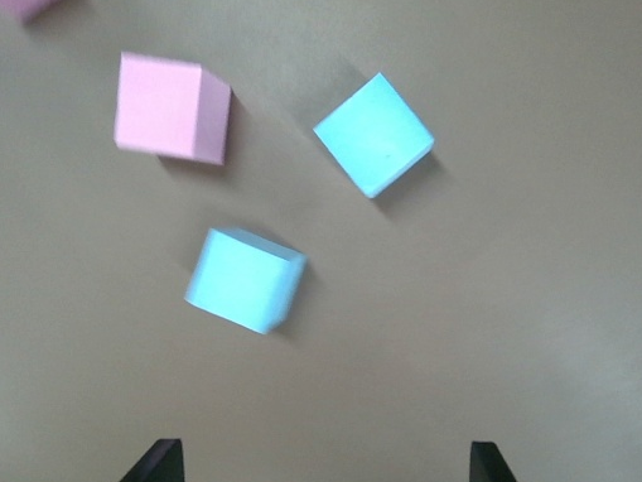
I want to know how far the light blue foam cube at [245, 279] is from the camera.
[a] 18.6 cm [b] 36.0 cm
[b] 36.0 cm
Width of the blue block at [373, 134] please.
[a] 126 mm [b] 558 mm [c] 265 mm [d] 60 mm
[d] 60 mm
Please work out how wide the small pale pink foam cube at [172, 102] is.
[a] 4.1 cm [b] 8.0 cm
[b] 8.0 cm
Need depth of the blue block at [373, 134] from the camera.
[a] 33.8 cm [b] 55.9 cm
[a] 33.8 cm
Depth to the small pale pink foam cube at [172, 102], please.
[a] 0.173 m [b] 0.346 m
[b] 0.346 m
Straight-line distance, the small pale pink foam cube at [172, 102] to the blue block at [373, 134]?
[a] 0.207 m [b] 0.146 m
[b] 0.146 m
